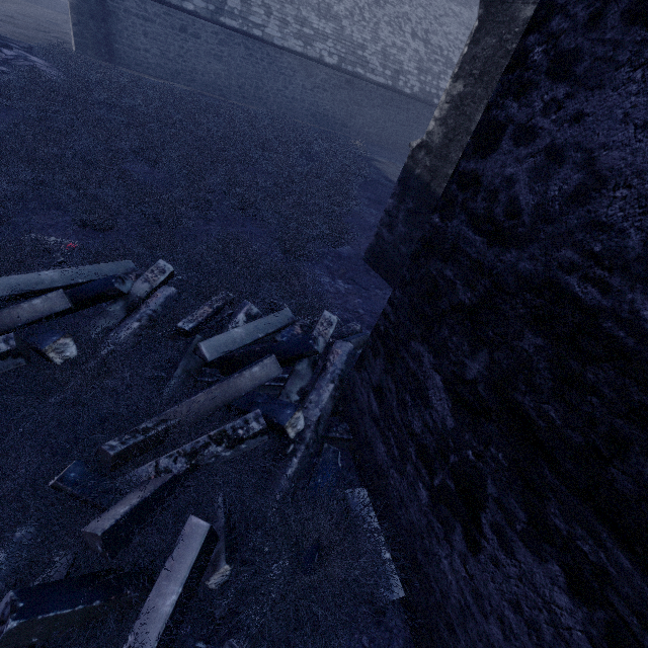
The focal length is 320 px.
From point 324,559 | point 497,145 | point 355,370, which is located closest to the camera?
point 497,145

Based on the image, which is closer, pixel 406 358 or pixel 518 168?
pixel 518 168

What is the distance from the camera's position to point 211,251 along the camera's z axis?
4.61m

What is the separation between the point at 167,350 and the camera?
3.30 m

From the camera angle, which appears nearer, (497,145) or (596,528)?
(596,528)

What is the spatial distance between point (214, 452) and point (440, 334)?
1.76 metres

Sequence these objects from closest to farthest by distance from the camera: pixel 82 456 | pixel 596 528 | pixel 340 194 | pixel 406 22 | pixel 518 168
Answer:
pixel 596 528
pixel 518 168
pixel 82 456
pixel 340 194
pixel 406 22

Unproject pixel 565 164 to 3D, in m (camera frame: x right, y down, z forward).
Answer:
(1.06, -0.70, 1.42)

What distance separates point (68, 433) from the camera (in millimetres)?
2217

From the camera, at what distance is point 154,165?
697cm

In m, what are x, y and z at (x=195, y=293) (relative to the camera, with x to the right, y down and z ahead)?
(-1.52, -0.37, 3.83)

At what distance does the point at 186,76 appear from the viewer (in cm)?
1598

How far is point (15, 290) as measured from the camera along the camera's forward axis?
294 cm

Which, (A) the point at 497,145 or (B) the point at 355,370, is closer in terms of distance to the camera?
(A) the point at 497,145

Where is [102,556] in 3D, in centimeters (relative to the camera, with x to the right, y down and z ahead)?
(-120, 126, 176)

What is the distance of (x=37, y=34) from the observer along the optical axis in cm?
1505

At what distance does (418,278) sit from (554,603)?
1807 mm

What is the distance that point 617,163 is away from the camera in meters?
1.24

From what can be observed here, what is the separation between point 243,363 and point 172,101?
443 inches

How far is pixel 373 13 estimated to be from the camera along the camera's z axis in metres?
18.1

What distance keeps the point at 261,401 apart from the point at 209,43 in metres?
19.4

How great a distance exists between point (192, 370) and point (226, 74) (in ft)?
61.9

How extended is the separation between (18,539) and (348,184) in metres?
9.89
